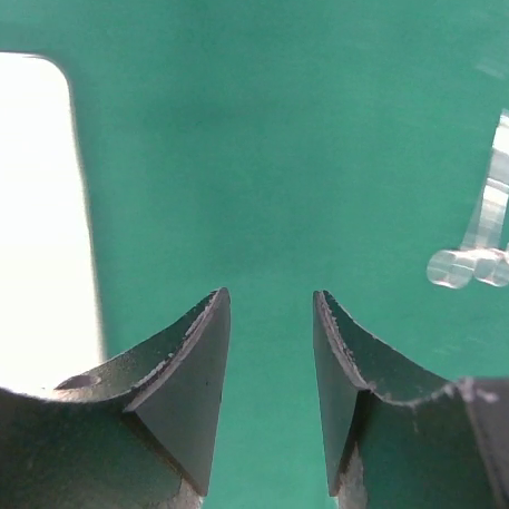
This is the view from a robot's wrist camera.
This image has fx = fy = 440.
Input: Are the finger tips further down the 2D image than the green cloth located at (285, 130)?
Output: Yep
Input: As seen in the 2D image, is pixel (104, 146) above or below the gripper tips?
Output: Above
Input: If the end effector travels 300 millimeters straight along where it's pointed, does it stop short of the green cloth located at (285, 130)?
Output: Nope
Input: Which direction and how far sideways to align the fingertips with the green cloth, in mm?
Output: right: 2
